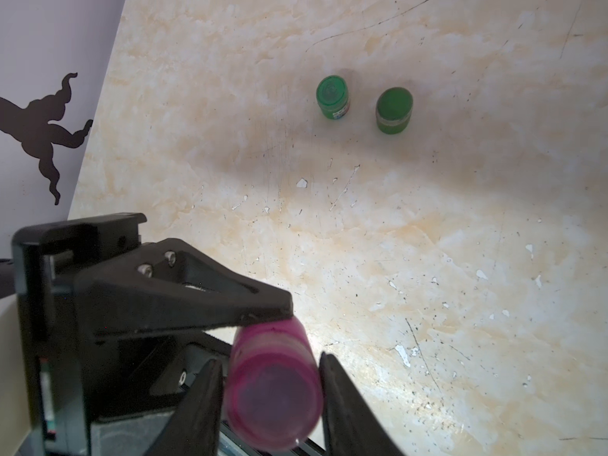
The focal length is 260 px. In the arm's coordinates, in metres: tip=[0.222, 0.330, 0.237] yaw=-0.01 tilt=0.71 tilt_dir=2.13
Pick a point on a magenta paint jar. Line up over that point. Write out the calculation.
Magenta paint jar: at (273, 398)
Going straight down, the gripper lands at: (352, 293)
Offset right in the picture ≈ 0.006 m, ignoring height (the point only appears left of the landing spot because of the viewpoint)
Offset up in the picture ≈ -0.003 m
Picture right, in the arm's axes = (cos(yaw), sin(yaw)) = (cos(-0.01), sin(-0.01)) = (1.000, -0.010)
Picture up, in the arm's axes = (-sin(yaw), cos(yaw)) = (0.010, 1.000)
Move = offset right · picture right + offset up · picture up = 0.006 · (1.000, -0.010) + (-0.003) · (0.010, 1.000) = (0.006, -0.003) m
Target = tip + move = (0.222, 0.330) + (0.006, -0.003) = (0.228, 0.327) m
Length of the move = √(0.006² + (-0.003)²) = 0.007 m
Lined up before the move (within 0.02 m)? 0.007 < 0.02, so yes
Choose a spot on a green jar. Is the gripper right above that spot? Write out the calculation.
Green jar: at (333, 96)
Going straight down, the gripper lands at: (352, 293)
Offset right in the picture ≈ -0.009 m
Offset up in the picture ≈ 0.199 m
Picture right, in the arm's axes = (cos(yaw), sin(yaw)) = (cos(-0.01), sin(-0.01)) = (1.000, -0.010)
Picture up, in the arm's axes = (-sin(yaw), cos(yaw)) = (0.010, 1.000)
Move = offset right · picture right + offset up · picture up = -0.009 · (1.000, -0.010) + 0.199 · (0.010, 1.000) = (-0.007, 0.199) m
Target = tip + move = (0.222, 0.330) + (-0.007, 0.199) = (0.215, 0.529) m
Length of the move = √((-0.007)² + 0.199²) = 0.199 m
Lined up (within 0.02 m)? 0.199 ≥ 0.02, so no
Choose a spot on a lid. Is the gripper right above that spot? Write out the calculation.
Lid: at (395, 100)
Going straight down, the gripper lands at: (352, 293)
Offset right in the picture ≈ 0.051 m
Offset up in the picture ≈ 0.179 m
Picture right, in the arm's axes = (cos(yaw), sin(yaw)) = (cos(-0.01), sin(-0.01)) = (1.000, -0.010)
Picture up, in the arm's axes = (-sin(yaw), cos(yaw)) = (0.010, 1.000)
Move = offset right · picture right + offset up · picture up = 0.051 · (1.000, -0.010) + 0.179 · (0.010, 1.000) = (0.053, 0.178) m
Target = tip + move = (0.222, 0.330) + (0.053, 0.178) = (0.275, 0.508) m
Length of the move = √(0.053² + 0.178²) = 0.186 m
Lined up (within 0.02 m)? 0.186 ≥ 0.02, so no
